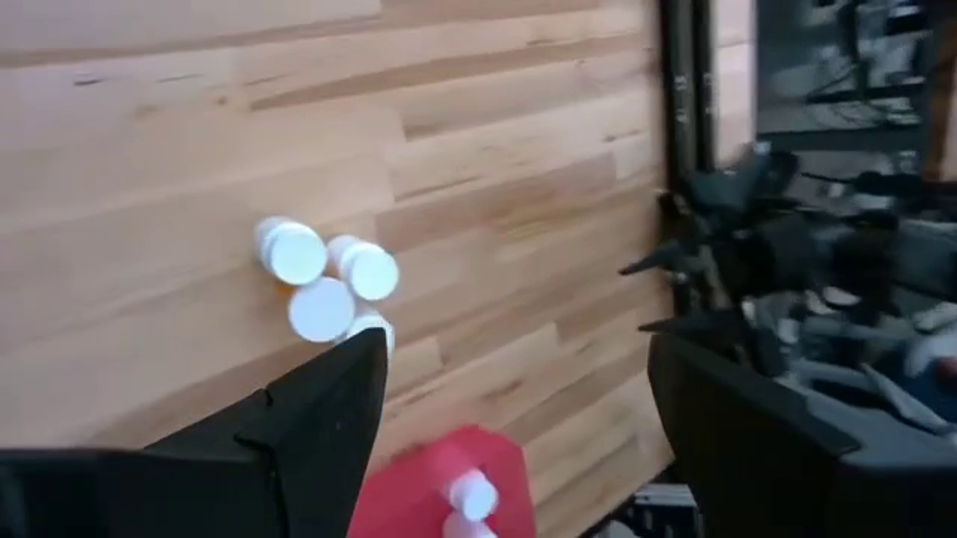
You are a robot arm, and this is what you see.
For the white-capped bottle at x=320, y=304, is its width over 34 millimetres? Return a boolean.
True

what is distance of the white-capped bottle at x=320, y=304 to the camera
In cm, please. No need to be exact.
33

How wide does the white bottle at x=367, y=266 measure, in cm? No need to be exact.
3

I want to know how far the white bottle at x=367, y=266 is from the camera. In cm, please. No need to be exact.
34

